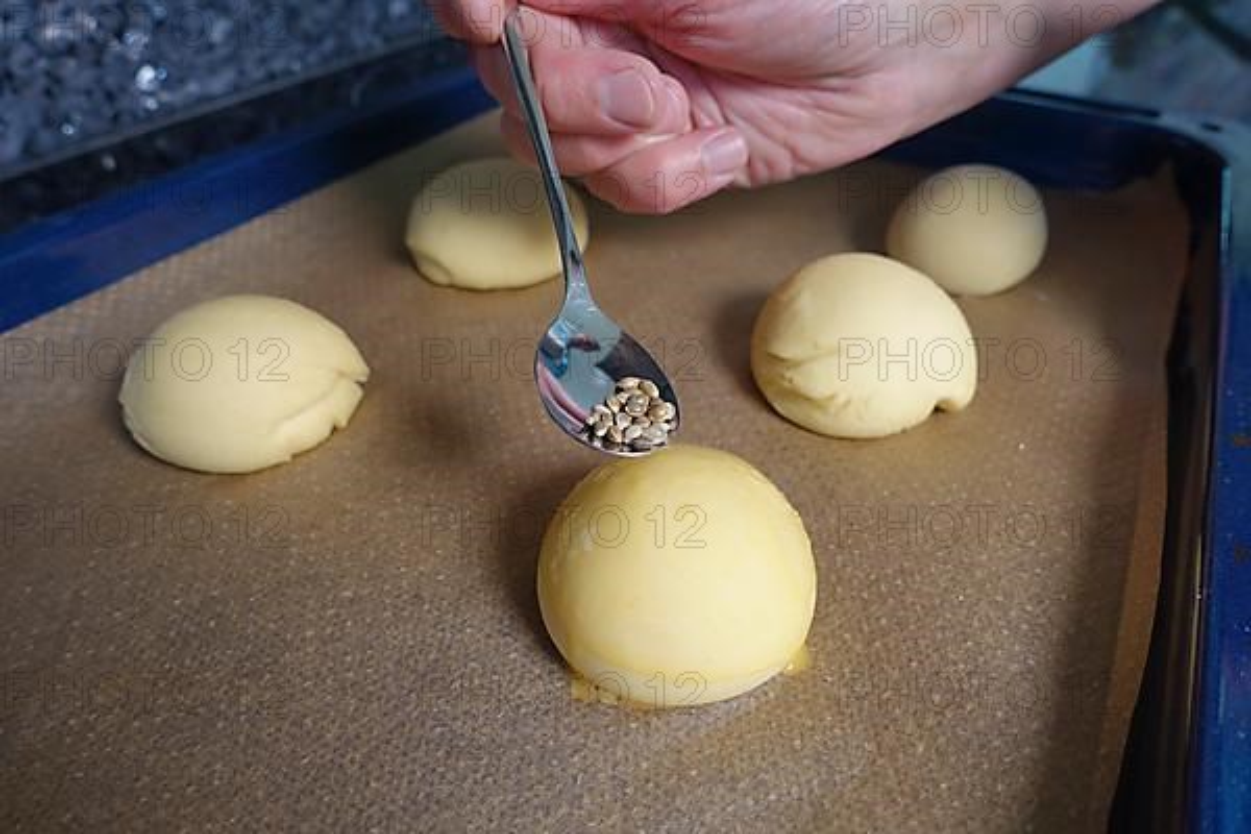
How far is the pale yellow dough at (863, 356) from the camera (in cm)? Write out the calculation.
Endpoints: (748, 352), (977, 350)
Real size ≈ 6.5 cm
Size in the image = √((977 − 748)² + (352 − 350)²) = 229 px
Focal length ≈ 1340 px
Distance = focal length × real size ÷ size in the image = 1340 × 6.5 ÷ 229 = 38.0 cm
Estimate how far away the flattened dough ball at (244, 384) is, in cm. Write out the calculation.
Endpoints: (120, 384), (365, 384)
Real size ≈ 6.7 cm
Size in the image = 365 − 120 = 245 px
Distance = focal length × real size ÷ size in the image = 1340 × 6.7 ÷ 245 = 36.6 cm
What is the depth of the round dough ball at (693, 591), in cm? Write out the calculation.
Endpoints: (535, 575), (816, 575)
Real size ≈ 6.5 cm
Size in the image = 816 − 535 = 281 px
Distance = focal length × real size ÷ size in the image = 1340 × 6.5 ÷ 281 = 31.0 cm
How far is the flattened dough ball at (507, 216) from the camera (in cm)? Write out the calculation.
Endpoints: (404, 229), (589, 229)
Real size ≈ 6.0 cm
Size in the image = 589 − 404 = 185 px
Distance = focal length × real size ÷ size in the image = 1340 × 6.0 ÷ 185 = 43.5 cm
